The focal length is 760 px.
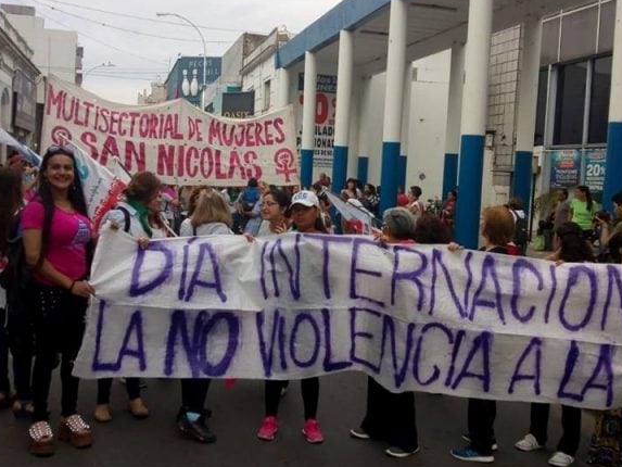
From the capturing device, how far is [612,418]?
4.97m

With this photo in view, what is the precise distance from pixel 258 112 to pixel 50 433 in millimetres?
28832

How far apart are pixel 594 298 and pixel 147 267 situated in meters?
2.89

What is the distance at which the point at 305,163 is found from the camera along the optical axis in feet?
78.5

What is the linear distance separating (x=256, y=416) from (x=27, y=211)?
7.28 ft

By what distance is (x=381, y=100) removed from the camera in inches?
1137

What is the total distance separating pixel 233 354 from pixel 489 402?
1.70 metres

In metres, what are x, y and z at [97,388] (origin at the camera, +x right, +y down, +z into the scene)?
(-1.71, 1.23, 6.09)

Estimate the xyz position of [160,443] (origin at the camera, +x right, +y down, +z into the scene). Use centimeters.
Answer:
(-98, 136, 496)

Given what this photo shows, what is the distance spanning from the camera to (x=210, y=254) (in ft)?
16.3

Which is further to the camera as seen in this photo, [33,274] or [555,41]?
[555,41]

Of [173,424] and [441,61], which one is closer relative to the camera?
[173,424]

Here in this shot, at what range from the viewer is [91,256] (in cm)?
494

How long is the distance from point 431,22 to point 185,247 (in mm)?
14817

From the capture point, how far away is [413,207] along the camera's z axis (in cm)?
1367

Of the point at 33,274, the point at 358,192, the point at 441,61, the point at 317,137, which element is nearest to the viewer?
the point at 33,274

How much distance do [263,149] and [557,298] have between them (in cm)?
483

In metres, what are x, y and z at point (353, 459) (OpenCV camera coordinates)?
(0.27, 1.43, 4.83)

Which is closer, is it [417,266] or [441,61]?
[417,266]

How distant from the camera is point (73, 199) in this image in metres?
4.91

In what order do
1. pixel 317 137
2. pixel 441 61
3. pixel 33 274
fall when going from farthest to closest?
pixel 441 61 → pixel 317 137 → pixel 33 274

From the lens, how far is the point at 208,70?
7230cm

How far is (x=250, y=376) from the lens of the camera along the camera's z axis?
4.87 metres
